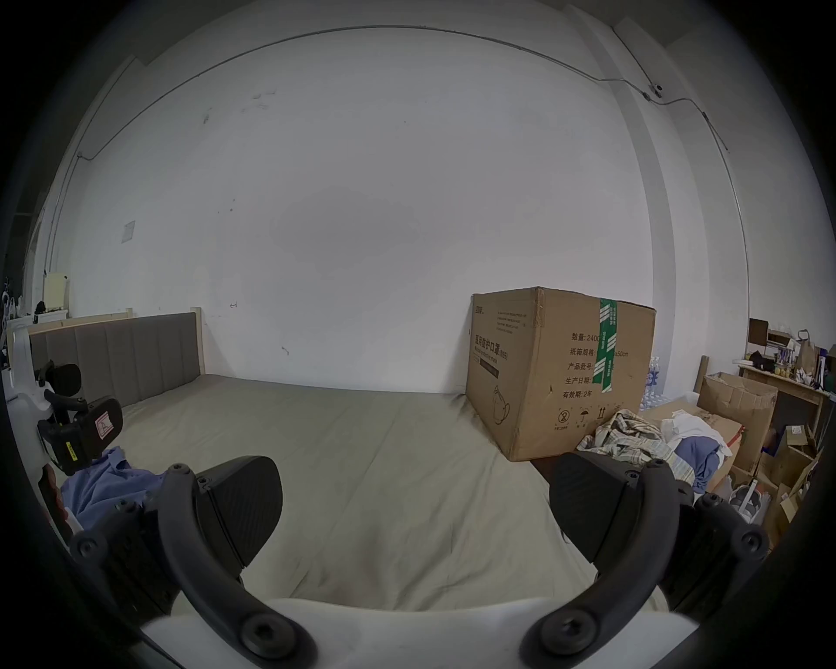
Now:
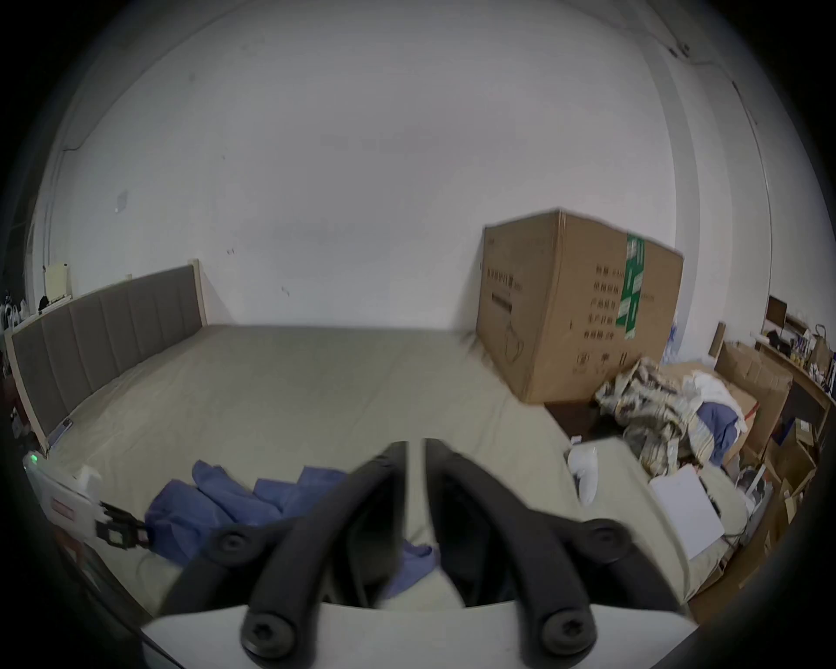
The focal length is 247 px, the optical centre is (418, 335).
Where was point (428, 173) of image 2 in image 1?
[422, 245]
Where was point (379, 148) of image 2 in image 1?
[377, 219]
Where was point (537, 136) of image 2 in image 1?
[520, 205]
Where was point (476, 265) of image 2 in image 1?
[465, 332]
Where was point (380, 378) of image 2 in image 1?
[377, 439]
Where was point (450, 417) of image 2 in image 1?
[443, 475]
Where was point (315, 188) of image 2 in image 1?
[317, 254]
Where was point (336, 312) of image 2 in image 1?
[332, 373]
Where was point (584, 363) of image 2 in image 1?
[565, 420]
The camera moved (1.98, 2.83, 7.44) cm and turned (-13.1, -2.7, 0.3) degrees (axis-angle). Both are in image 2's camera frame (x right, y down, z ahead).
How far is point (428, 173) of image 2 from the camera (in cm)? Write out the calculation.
Match in image 1: (422, 245)
Lens distortion: too large to triangulate
Estimated depth ~ 92.2 cm
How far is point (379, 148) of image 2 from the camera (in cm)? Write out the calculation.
Match in image 1: (377, 219)
Lens distortion: too large to triangulate
Estimated depth ~ 87.6 cm
